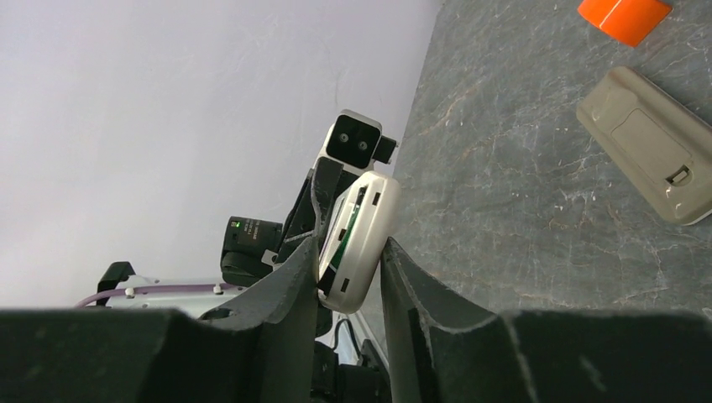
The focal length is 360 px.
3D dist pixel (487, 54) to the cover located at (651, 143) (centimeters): 31.6
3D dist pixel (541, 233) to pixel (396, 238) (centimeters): 33.4
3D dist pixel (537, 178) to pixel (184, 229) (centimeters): 67.7
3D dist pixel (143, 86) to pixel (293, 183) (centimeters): 34.6
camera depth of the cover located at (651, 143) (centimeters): 22.9
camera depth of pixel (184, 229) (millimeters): 758
